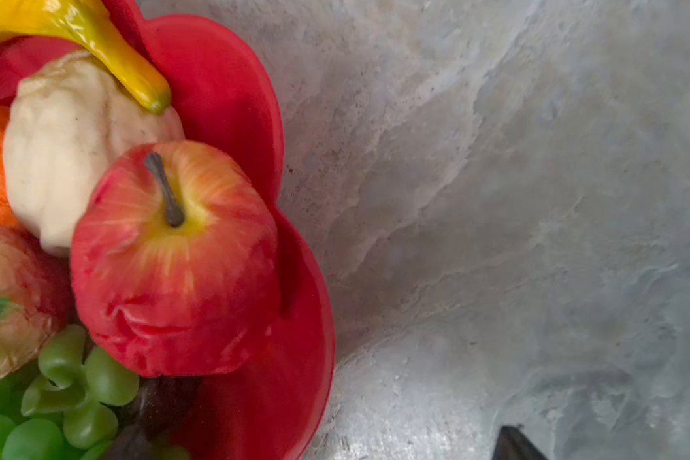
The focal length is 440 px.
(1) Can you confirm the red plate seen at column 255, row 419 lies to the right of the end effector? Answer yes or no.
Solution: no
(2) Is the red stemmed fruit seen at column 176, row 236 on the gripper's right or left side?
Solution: left
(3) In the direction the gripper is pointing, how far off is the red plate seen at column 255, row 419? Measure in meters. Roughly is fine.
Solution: 0.04
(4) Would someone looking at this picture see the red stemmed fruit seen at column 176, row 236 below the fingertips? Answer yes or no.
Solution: no
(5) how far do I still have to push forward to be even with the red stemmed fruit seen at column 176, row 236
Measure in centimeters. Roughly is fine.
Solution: 4
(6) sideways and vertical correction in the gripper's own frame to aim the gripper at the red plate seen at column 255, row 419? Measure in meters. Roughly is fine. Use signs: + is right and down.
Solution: -0.02, 0.05
